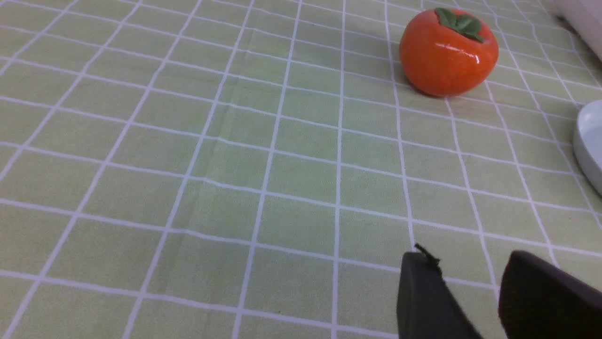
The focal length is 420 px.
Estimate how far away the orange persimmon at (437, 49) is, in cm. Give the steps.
True span ~ 7.6 cm
Edges: (403, 32), (488, 74)
Span in the image = sqrt((488 - 403)**2 + (74 - 32)**2) = 95 px
Depth = focal length * true span / span in the image = 420 * 7.6 / 95 = 33.6 cm
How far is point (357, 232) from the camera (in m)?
0.237
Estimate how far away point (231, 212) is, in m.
0.229
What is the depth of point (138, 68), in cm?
30.4
